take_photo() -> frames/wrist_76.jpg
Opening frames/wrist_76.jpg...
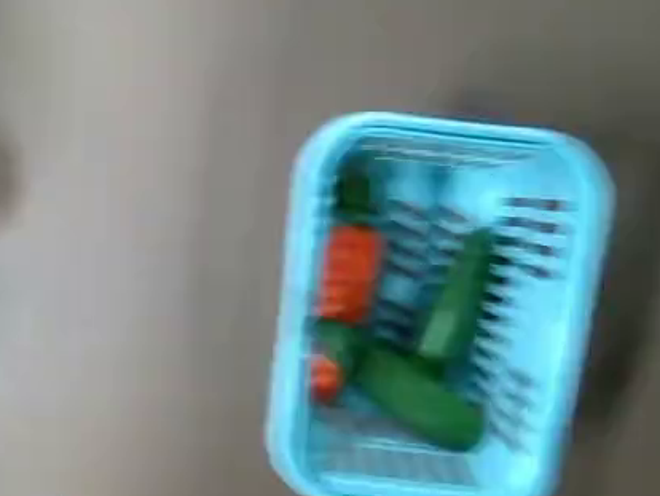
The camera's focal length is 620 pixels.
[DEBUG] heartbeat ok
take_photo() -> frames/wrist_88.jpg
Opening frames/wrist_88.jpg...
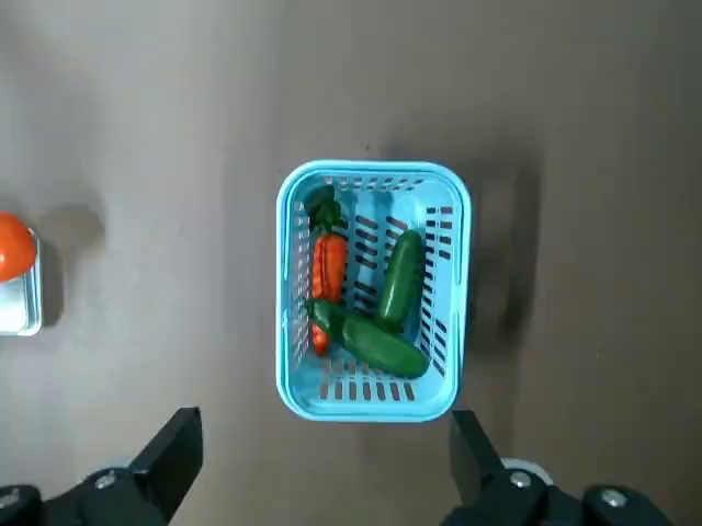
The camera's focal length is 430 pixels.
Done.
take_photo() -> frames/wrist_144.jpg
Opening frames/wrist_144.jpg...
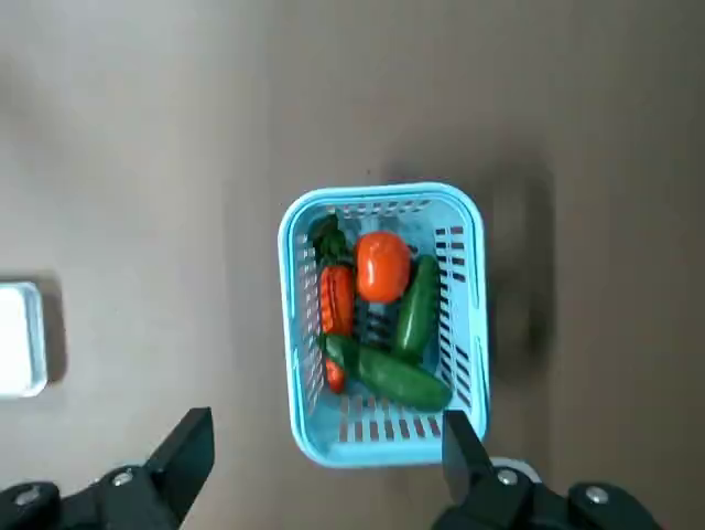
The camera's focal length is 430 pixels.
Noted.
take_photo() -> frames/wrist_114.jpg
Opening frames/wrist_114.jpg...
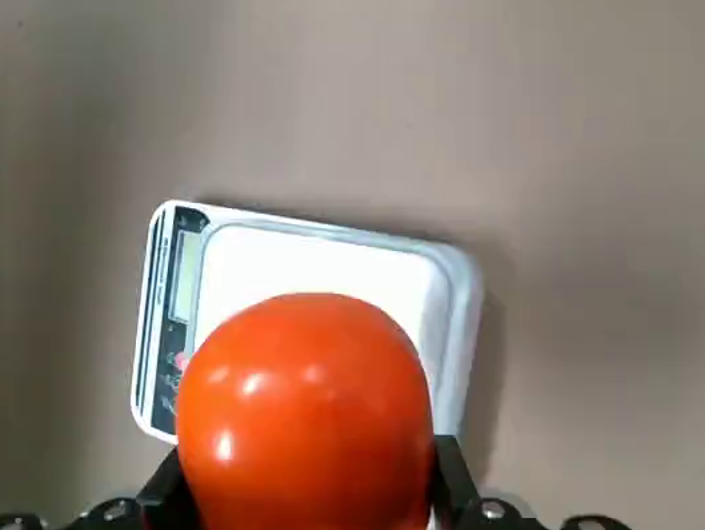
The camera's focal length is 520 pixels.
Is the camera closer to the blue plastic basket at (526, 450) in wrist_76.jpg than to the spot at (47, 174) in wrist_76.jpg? yes
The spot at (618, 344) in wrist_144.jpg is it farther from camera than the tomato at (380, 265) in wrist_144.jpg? yes
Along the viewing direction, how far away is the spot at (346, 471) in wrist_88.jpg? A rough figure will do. The spot at (346, 471) in wrist_88.jpg sits 63 centimeters from the camera.
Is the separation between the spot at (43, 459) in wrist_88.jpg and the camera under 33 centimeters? no
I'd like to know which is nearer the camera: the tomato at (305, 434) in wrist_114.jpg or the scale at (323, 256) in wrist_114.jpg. Between the tomato at (305, 434) in wrist_114.jpg and the scale at (323, 256) in wrist_114.jpg, the lens is nearest to the tomato.
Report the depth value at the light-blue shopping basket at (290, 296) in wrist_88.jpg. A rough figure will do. The range from the camera to the light-blue shopping basket at (290, 296) in wrist_88.jpg is 45 centimeters.
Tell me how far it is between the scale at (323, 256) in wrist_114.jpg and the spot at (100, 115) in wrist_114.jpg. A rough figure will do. As the crow flies, the scale at (323, 256) in wrist_114.jpg to the spot at (100, 115) in wrist_114.jpg is 21 centimeters.
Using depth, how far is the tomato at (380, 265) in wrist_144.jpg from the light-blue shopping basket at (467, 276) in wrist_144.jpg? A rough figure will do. Going straight from the tomato at (380, 265) in wrist_144.jpg to the light-blue shopping basket at (467, 276) in wrist_144.jpg covers 10 centimeters.
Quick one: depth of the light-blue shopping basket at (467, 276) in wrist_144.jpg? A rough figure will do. In camera coordinates, the light-blue shopping basket at (467, 276) in wrist_144.jpg has a depth of 43 centimeters.
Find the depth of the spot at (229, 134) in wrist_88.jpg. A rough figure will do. Looking through the camera, the spot at (229, 134) in wrist_88.jpg is about 56 centimeters away.
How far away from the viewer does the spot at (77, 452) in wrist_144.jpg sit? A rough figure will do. The spot at (77, 452) in wrist_144.jpg is at a depth of 58 centimeters.
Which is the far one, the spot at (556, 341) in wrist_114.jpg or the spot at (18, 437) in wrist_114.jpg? Of the pair the spot at (556, 341) in wrist_114.jpg and the spot at (18, 437) in wrist_114.jpg, the one farther out is the spot at (18, 437) in wrist_114.jpg.
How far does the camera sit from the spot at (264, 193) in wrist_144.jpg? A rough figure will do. Seen from the camera, the spot at (264, 193) in wrist_144.jpg lies at a depth of 56 centimeters.
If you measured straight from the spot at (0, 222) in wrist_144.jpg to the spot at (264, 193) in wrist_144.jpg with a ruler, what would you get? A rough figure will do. Taking depth into account, the spot at (0, 222) in wrist_144.jpg and the spot at (264, 193) in wrist_144.jpg are 35 centimeters apart.
